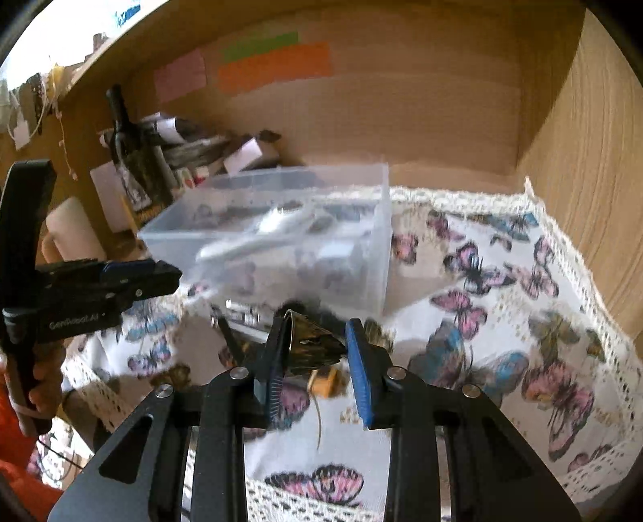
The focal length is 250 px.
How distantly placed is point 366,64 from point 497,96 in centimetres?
21.6

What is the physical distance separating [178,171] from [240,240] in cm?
27.6

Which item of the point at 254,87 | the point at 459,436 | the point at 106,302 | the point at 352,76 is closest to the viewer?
the point at 459,436

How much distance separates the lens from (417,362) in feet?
0.527

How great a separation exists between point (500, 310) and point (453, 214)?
170 mm

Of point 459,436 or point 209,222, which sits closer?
point 459,436

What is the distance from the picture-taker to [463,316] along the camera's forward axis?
18.4 centimetres

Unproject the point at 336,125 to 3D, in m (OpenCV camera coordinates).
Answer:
(0.026, -0.225, 0.369)

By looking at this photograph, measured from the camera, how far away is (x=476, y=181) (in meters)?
0.360

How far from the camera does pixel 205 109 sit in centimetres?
38.5

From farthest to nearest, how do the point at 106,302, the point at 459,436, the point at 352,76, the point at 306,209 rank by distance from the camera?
the point at 352,76 > the point at 306,209 > the point at 106,302 > the point at 459,436

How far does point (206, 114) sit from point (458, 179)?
1.587ft

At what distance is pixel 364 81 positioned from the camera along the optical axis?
1.022ft

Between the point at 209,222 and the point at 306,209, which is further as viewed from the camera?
the point at 209,222

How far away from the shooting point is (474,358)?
0.151 m

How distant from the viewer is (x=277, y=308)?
0.217 m

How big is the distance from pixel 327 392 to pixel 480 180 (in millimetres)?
415

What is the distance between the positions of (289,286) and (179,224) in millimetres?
181

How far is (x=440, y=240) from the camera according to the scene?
0.269 metres

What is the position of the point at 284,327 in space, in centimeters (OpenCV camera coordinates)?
(-1.7, 3.1, 11.2)

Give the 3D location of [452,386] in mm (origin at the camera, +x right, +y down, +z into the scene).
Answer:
(91, 86, 139)

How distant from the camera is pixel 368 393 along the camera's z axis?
6.9 cm
